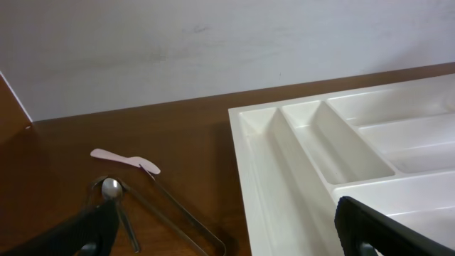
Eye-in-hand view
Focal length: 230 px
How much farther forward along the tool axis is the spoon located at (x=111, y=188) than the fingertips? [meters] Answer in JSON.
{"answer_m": 0.197}
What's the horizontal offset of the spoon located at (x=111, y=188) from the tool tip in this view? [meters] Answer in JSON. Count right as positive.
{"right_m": -0.175}
